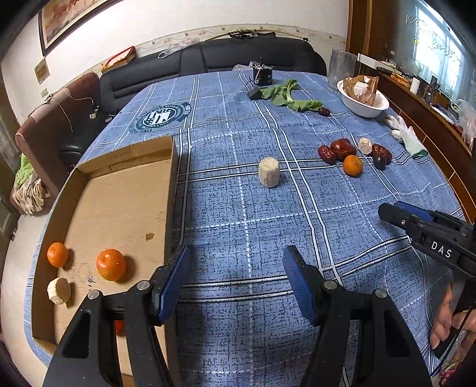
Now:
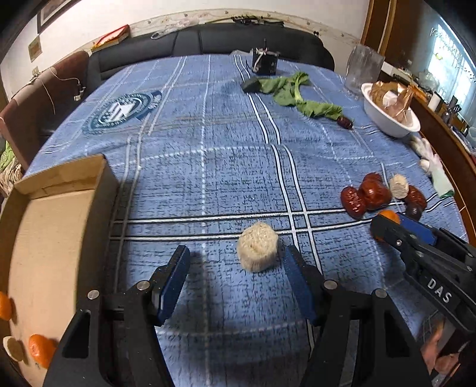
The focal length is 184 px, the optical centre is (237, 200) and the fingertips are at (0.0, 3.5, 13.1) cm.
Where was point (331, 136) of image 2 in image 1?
[312, 121]
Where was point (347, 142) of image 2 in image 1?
[323, 123]
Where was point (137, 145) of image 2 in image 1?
[187, 134]
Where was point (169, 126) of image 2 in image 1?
[204, 123]
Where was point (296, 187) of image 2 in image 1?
[289, 149]
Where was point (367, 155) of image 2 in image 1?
[339, 129]
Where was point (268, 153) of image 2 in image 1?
[270, 132]
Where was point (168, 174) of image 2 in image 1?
[211, 148]
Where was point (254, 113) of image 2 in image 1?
[259, 112]
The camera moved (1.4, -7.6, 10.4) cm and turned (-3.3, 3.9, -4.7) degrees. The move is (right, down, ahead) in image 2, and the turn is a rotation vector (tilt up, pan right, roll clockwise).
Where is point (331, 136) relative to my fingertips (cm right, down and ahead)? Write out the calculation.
Same point in image 1: (312, 121)
Lens distortion: too large to triangulate
Depth by eye ≈ 20.5 cm
Right of the camera ≈ 12.2 cm
Down from the camera ≈ -8.3 cm
From the fingertips = (right, down, depth) − fingertips = (12.2, -8.3, 20.5) − (0.0, 3.5, 13.1) = (12.2, -11.8, 7.4) cm
If I closed now, would that point be between the fingertips? no
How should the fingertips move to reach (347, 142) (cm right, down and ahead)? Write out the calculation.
Same point in image 1: (323, 123)
Lens distortion: too large to triangulate
Depth by eye ≈ 20.0 cm
Right of the camera ≈ 14.4 cm
Down from the camera ≈ -7.6 cm
From the fingertips = (right, down, depth) − fingertips = (14.4, -7.6, 20.0) − (0.0, 3.5, 13.1) = (14.4, -11.1, 6.9) cm
If I closed now, would that point be between the fingertips? no
